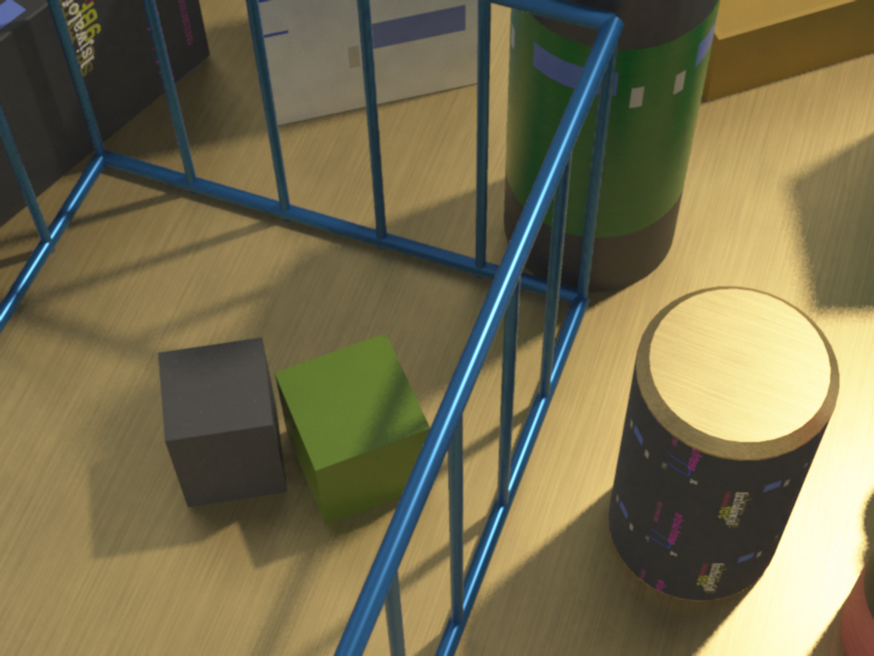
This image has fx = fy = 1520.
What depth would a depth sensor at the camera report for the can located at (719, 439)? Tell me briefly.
I'd say 47.8 cm.
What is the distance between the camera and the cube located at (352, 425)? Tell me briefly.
The camera is 56.9 cm from the cube located at (352, 425).
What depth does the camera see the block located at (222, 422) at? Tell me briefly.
Roughly 56.0 cm from the viewpoint.
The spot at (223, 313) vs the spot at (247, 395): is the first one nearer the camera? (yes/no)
no
